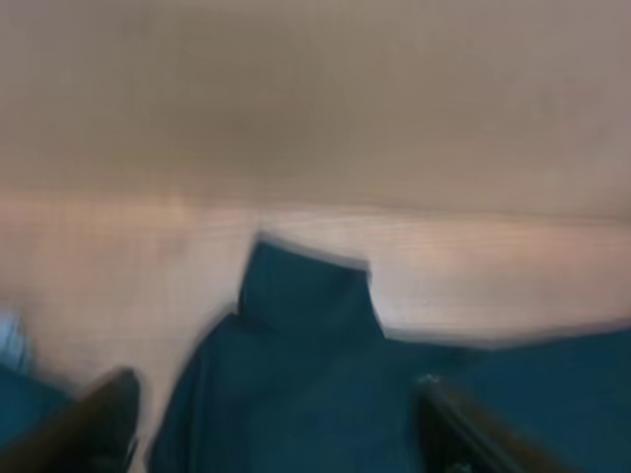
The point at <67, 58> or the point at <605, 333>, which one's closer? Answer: point at <67, 58>
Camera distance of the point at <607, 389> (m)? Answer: 0.532
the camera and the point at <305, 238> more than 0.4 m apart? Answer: yep
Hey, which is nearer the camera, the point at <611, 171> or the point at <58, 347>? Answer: point at <58, 347>
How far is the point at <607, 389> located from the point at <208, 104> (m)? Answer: 0.557
